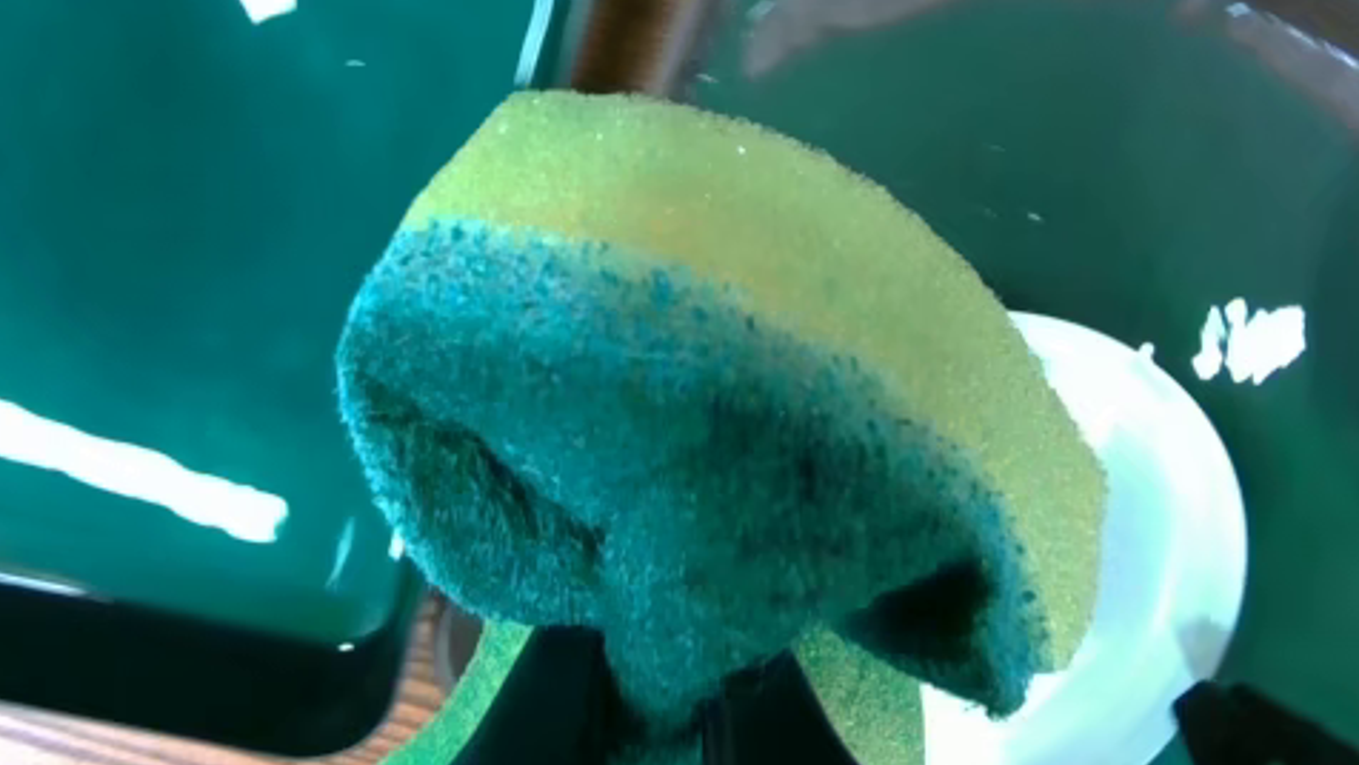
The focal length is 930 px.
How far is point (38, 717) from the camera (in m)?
0.284
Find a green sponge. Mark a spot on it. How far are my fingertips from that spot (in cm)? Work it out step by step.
Where the fingertips would meet: pixel (656, 607), depth ≈ 9.5 cm
Green sponge: pixel (715, 435), depth ≈ 7.1 cm
Forward = object depth − fingertip depth = 7.1 − 9.5 = -2.4 cm
Right of the fingertips ≈ 0.5 cm
Down from the fingertips ≈ -2.2 cm
Distance = √(forward² + right² + down²) = √((-2.4)² + 0.5² + (-2.2)²) = 3.3 cm
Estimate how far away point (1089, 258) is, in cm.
26.7
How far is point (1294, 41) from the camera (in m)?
0.255
